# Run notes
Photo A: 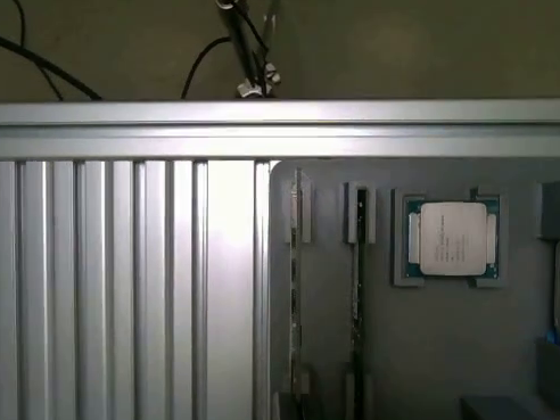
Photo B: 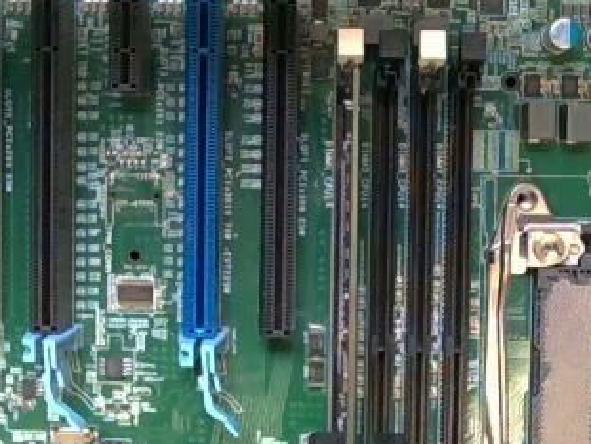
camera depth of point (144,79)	19.7 centimetres
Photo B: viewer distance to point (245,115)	20.5 centimetres
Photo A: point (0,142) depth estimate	29.1 centimetres
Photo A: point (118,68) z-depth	115.9 centimetres
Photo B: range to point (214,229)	20.1 centimetres
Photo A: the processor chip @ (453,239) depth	26.0 centimetres
